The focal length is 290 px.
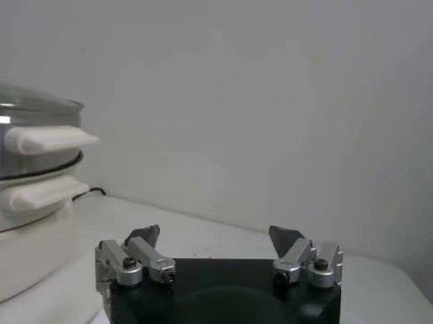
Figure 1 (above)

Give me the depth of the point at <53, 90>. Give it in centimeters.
66.1 centimeters

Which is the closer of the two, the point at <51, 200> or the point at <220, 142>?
The point at <51, 200>

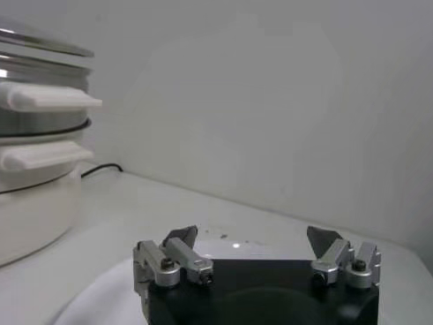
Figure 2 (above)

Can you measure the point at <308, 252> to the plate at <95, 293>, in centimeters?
31.9 centimeters

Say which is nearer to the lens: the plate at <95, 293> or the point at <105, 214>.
The plate at <95, 293>

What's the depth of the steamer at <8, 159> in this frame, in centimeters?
27.9 centimeters

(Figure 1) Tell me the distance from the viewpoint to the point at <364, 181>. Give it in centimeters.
55.0 centimeters

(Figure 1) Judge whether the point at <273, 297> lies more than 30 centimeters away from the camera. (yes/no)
No

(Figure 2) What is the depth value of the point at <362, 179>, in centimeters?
52.7 centimeters

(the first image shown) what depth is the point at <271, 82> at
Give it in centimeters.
55.3 centimeters

